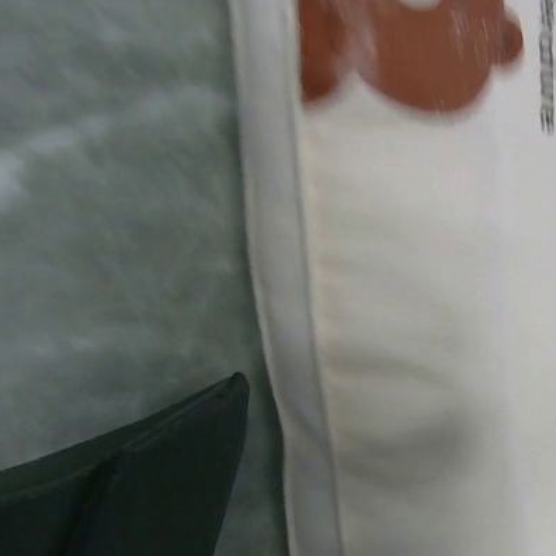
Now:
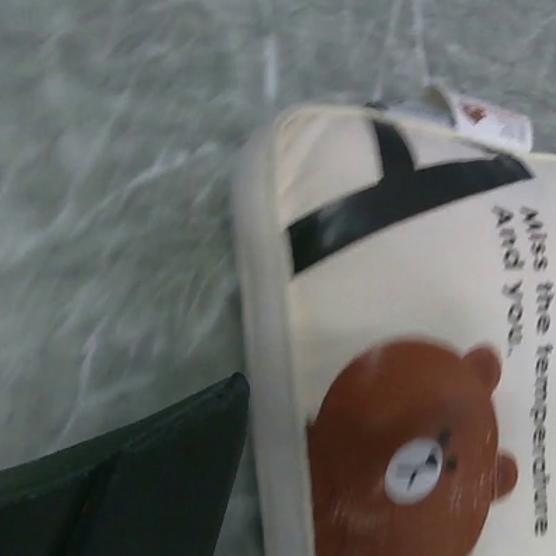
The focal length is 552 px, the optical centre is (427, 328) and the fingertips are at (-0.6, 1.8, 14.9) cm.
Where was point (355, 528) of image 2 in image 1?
[350, 18]
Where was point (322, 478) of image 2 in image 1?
out of view
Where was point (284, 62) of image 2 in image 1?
out of view
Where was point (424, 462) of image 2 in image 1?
out of view
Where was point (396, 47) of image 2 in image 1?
out of view
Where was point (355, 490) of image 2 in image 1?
out of view
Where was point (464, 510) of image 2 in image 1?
[465, 49]
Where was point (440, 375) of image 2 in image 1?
out of view
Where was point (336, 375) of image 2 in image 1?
out of view
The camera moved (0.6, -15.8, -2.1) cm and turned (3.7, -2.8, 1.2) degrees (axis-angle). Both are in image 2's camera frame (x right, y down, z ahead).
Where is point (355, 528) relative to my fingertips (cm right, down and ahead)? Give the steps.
Match in image 1: (350, 18)
Lens distortion: small
Without the rotation = (350, 18) rotated by (-3.7, 2.8, -1.2) degrees = (374, 66)
Disparity in y = 66 − 528 = -462 px
Pixels from centre = 66 − 328 = -262 px
Depth = (focal length × move down − pixels from centre × move ahead) ÷ disparity = (552 × (-15.8) − (-262) × (-2.1)) ÷ (-462) = (-8721.6 − 550.2) ÷ (-462) = -9271.8 ÷ (-462) = 20.1 cm
Right of the camera = (x − centre x) × depth ÷ focal length = (355 − 427) × 20.1 ÷ 552 = -2.6 cm
Down from the camera = (y − centre y) × depth ÷ focal length = (528 − 328) × 20.1 ÷ 552 = 7.3 cm
Offset = (right, down, depth) − fingertips = (-2.6, 7.3, 20.1) − (-0.6, 1.8, 14.9) = (-2.0, 5.5, 5.2) cm
Would the fingertips close on that exact spot? no
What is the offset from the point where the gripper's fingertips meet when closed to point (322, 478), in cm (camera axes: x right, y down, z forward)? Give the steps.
Match in image 1: out of view, so can't triangulate
Estimated depth ≈ 18.6 cm
Right of the camera = (x − centre x) × depth ÷ focal length = (322 − 427) × 18.6 ÷ 552 = -3.5 cm
Down from the camera = (y − centre y) × depth ÷ focal length = (478 − 328) × 18.6 ÷ 552 = 5.1 cm
Offset = (right, down, depth) − fingertips = (-3.5, 5.1, 18.6) − (-0.6, 1.8, 14.9) = (-2.9, 3.3, 3.7) cm
Would the fingertips close on that exact spot? no
